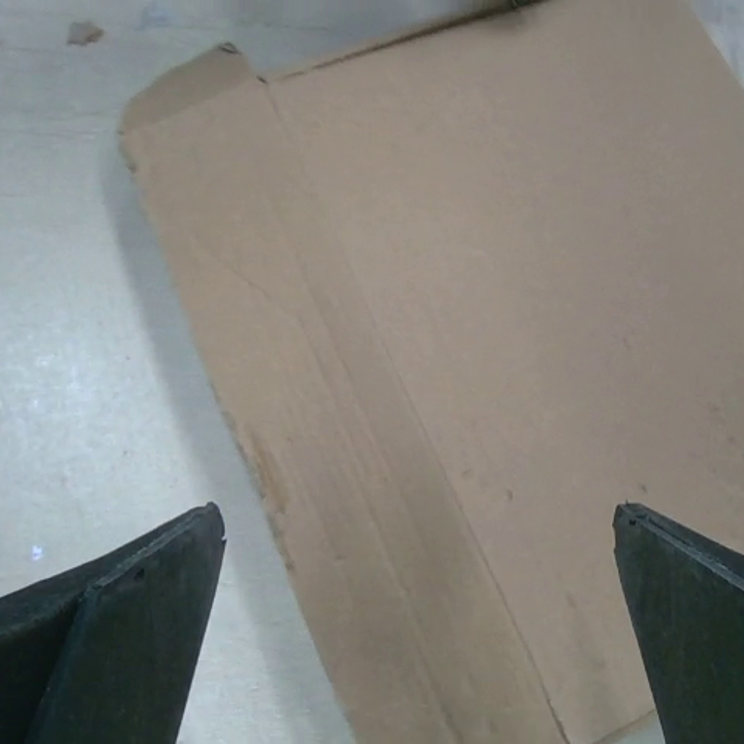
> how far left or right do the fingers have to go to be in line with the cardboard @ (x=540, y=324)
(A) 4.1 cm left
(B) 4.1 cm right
B
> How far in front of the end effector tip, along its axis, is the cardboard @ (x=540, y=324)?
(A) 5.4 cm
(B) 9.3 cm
B
